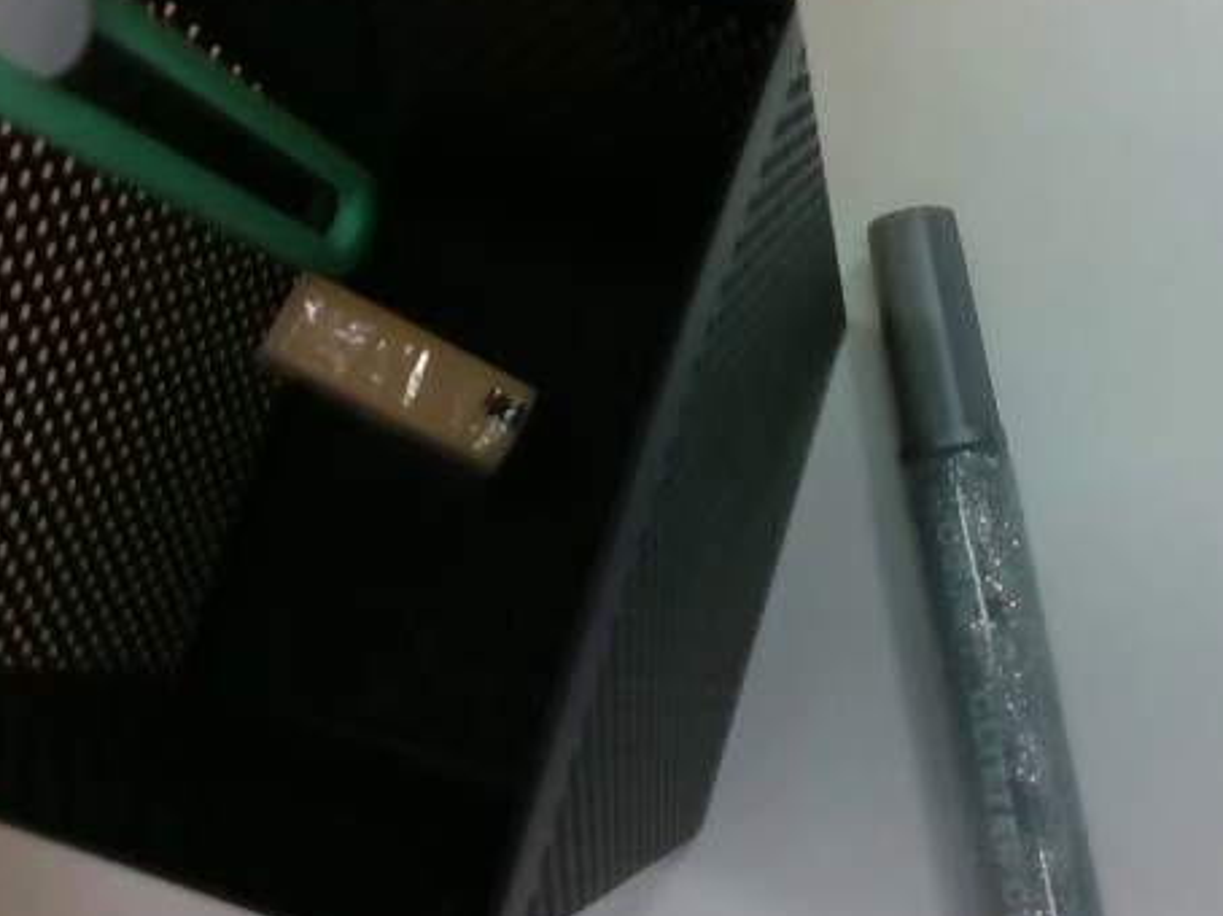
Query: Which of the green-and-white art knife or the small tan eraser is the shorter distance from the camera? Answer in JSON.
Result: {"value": "green-and-white art knife"}
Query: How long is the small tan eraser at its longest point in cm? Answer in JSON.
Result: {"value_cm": 3.2}
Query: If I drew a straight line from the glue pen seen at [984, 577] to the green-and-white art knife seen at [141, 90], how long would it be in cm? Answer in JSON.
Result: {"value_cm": 11.3}
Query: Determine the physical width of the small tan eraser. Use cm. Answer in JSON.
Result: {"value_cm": 1.3}
